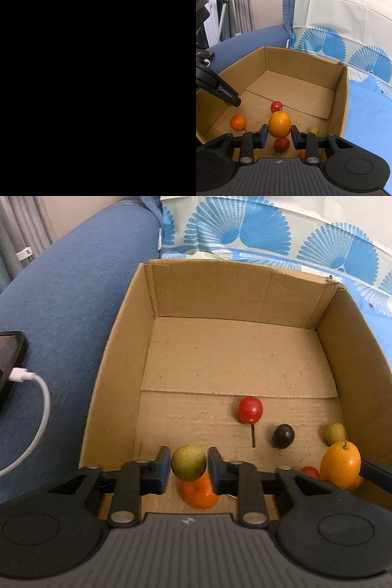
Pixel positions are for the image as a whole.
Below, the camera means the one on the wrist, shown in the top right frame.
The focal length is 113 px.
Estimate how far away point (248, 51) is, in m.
0.362
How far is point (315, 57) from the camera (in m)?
0.304
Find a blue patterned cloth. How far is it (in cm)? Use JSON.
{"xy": [371, 120], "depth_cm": 27.8}
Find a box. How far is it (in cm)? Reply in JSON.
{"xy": [345, 96], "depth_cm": 19.5}
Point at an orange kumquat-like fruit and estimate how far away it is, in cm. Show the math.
Position in the image: (279, 124)
Opposite edges: (277, 138), (282, 111)
Span in the image = √((282 - 277)² + (138 - 111)²) = 27 px
Real span ≈ 3.4 cm
Depth = focal length · real span / span in the image = 113 · 3.4 / 27 = 14.2 cm
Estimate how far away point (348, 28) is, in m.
0.396
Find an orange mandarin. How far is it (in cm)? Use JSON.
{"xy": [238, 122], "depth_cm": 23.3}
